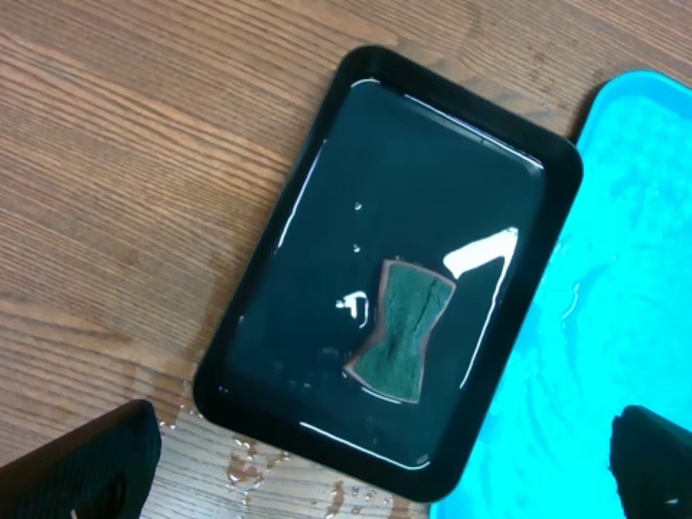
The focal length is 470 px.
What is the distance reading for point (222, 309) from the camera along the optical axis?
0.343 meters

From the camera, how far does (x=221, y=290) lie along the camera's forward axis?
34.3 centimetres

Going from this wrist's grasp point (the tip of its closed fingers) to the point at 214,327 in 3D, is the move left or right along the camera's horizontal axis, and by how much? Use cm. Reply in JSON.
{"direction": "left", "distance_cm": 10.0}

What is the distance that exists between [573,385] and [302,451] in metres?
0.213

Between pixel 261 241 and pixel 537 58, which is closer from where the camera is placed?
pixel 261 241

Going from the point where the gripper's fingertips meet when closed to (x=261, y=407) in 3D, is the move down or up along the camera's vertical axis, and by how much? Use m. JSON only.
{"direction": "down", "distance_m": 0.072}

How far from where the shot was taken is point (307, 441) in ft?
1.111

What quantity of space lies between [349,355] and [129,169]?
205 millimetres

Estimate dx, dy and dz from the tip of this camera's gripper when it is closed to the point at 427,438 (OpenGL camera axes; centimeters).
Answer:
(5.3, -10.0, -25.0)

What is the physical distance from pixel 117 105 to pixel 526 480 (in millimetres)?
410

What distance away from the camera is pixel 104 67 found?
0.345m

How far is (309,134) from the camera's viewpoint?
318 mm

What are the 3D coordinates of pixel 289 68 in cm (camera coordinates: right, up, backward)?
(-4.2, 14.2, -35.3)

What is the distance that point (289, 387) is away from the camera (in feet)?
1.118

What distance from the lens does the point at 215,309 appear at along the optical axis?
0.343 m

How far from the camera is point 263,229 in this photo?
0.346 metres

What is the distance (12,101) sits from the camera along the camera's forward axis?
0.341 meters

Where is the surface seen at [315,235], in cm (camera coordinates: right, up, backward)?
(-2.2, 1.7, -34.4)

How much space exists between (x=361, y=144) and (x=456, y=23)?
0.127 metres

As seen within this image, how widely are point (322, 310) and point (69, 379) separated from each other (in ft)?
0.583

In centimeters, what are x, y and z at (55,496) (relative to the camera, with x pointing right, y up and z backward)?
(-4.1, -3.4, -7.0)

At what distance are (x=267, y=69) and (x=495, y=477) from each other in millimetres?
351

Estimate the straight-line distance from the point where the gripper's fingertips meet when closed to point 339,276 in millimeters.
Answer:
251
